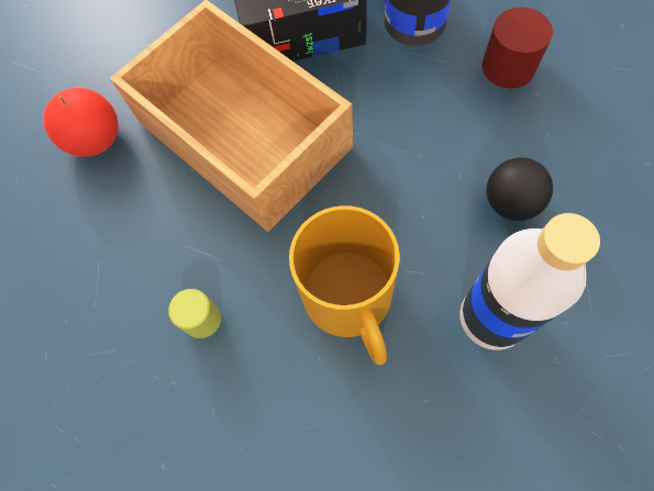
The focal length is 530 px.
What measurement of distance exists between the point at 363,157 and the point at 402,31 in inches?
5.90

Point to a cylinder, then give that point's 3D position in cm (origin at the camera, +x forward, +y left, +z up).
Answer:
(195, 313), at (43.7, 10.9, -5.6)

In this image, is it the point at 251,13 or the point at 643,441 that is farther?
the point at 251,13

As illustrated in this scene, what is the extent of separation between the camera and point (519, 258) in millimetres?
324

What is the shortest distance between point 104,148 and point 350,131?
0.245 meters

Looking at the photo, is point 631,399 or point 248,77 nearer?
point 631,399

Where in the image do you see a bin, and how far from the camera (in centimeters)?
(237,112), 55.4 centimeters

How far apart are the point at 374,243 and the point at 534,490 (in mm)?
232

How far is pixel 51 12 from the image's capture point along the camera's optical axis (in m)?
0.624

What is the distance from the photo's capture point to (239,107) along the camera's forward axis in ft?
1.824

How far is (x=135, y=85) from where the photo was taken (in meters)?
0.513

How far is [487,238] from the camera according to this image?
19.27 inches

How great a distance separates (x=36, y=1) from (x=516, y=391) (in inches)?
26.63

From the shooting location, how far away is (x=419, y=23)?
546 millimetres

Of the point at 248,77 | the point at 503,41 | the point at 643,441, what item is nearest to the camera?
the point at 643,441

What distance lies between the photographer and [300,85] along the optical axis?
49.6cm

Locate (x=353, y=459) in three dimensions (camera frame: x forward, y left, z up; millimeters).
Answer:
(427, -22, -174)

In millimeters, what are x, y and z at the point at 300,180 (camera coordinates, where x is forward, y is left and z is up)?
(487, 24, 60)

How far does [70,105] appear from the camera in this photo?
0.497 metres

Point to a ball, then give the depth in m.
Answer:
[519,189], 0.448 m
